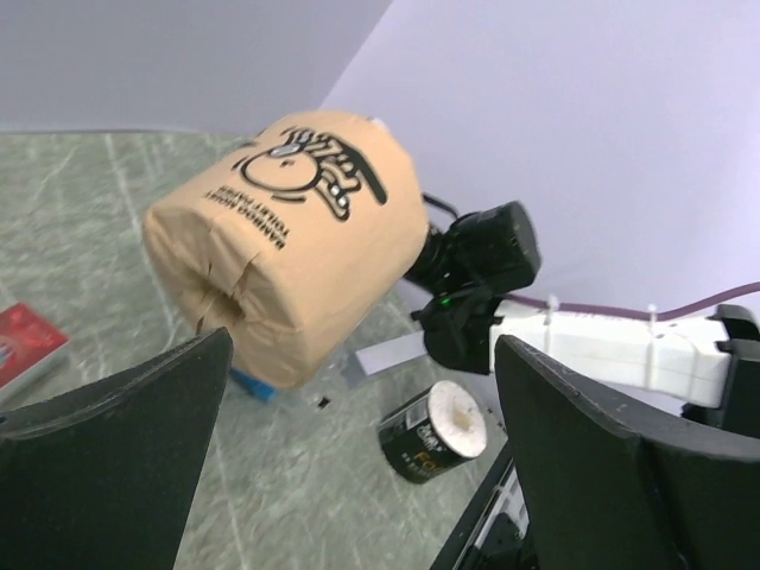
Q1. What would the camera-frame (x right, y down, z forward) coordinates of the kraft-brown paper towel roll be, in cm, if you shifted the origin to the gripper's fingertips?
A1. (-3.2, -3.4, 2.9)

